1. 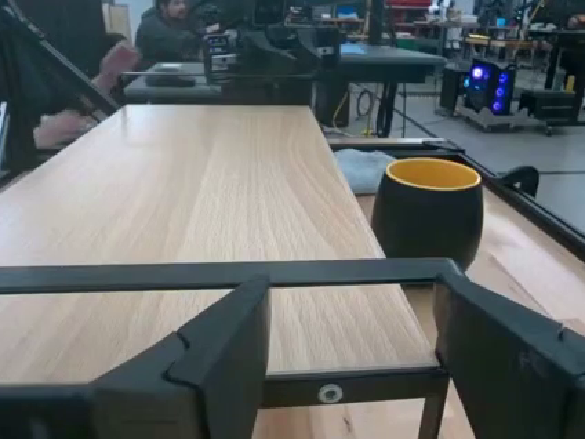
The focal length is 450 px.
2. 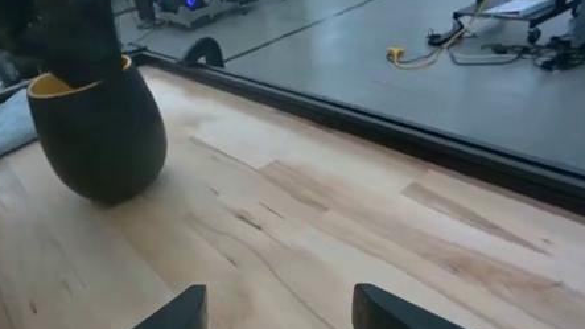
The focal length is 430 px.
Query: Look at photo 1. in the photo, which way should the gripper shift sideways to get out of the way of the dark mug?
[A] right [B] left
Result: B
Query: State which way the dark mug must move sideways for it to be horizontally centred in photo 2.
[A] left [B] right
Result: B
